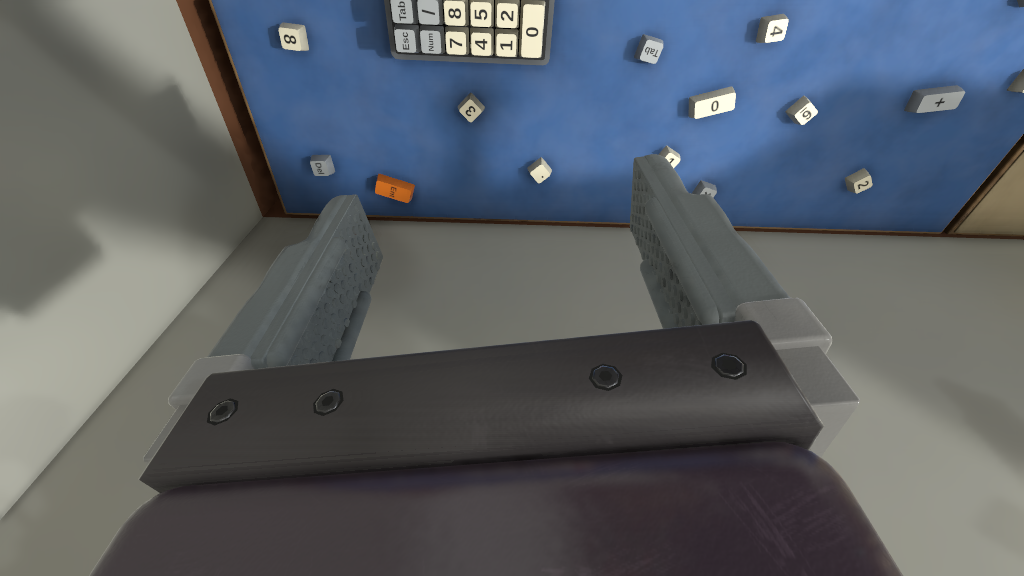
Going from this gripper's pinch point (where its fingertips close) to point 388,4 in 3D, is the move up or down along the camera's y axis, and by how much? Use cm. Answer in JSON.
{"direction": "up", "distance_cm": 18.6}

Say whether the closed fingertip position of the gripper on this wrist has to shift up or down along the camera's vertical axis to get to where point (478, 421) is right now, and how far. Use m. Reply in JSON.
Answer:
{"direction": "down", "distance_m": 0.047}

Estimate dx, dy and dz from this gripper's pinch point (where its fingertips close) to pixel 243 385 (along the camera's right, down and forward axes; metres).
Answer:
(-0.040, 0.045, -0.080)

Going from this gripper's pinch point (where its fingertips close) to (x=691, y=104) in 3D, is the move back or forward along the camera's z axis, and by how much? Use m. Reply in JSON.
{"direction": "forward", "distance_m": 0.218}

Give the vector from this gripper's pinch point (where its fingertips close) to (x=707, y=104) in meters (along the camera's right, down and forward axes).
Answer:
(0.176, -0.133, 0.213)

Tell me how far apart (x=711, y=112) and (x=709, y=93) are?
16 mm

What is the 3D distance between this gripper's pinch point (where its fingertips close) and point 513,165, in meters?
0.276

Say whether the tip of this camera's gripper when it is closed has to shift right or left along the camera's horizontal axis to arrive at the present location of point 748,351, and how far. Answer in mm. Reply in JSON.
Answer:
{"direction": "right", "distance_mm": 40}

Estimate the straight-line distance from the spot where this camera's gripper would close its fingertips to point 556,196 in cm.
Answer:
29.5

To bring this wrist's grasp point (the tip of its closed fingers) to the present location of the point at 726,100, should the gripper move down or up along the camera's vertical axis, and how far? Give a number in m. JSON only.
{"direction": "up", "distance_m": 0.135}

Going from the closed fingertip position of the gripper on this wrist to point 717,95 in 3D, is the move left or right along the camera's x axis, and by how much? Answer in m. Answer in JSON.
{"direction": "right", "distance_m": 0.183}

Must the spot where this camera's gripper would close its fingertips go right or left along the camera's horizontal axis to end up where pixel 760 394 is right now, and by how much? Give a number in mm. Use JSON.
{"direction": "right", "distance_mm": 39}

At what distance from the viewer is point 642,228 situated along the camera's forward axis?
13.6 cm

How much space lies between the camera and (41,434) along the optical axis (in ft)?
0.768

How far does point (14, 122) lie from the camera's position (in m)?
0.218

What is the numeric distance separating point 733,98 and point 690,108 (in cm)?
3.4

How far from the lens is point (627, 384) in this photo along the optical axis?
6.0 centimetres

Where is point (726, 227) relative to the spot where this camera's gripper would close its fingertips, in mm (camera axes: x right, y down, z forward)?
(57, 13, -49)

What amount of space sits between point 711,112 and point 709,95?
0.014 m

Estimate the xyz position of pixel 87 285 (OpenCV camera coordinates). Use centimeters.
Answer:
(-26.4, -0.2, 25.8)
